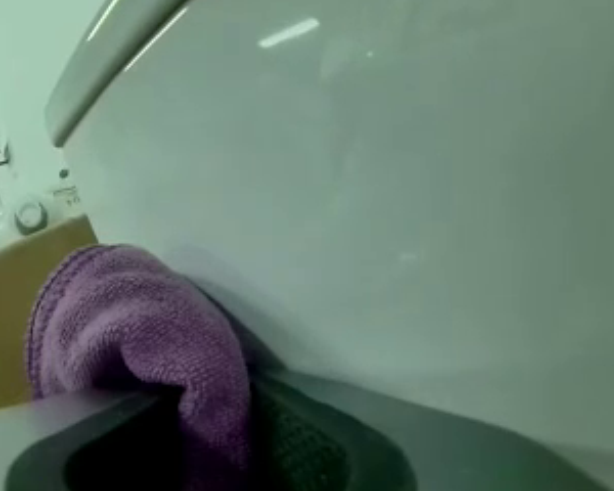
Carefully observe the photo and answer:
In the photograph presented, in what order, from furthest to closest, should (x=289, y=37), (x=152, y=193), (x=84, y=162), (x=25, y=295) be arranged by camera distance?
(x=25, y=295) → (x=84, y=162) → (x=152, y=193) → (x=289, y=37)

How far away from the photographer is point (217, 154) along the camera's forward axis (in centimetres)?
8.1

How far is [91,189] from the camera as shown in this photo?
0.450 ft

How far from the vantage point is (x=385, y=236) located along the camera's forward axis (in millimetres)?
70

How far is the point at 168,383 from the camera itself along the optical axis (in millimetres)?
79

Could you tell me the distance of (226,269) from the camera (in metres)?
0.104

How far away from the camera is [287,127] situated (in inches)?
2.67

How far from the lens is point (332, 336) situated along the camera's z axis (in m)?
0.093

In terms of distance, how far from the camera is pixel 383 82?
0.054m

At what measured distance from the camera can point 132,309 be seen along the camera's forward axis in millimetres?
85

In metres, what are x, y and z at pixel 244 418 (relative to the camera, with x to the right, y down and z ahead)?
(-0.016, 0.052, 0.087)

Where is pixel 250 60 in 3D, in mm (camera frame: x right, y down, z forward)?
(-11, -43, 63)

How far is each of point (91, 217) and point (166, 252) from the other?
7.4cm

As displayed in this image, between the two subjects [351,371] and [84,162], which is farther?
[84,162]

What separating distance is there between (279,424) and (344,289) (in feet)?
0.135

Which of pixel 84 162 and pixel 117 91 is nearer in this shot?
pixel 117 91

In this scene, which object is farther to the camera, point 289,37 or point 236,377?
point 236,377

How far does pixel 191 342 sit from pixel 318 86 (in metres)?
0.077

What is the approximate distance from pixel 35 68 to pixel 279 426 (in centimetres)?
94.4

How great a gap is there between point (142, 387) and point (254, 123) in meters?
0.083

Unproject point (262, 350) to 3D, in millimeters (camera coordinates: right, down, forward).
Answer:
(-16, 41, 117)

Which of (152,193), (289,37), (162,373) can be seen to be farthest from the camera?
(152,193)
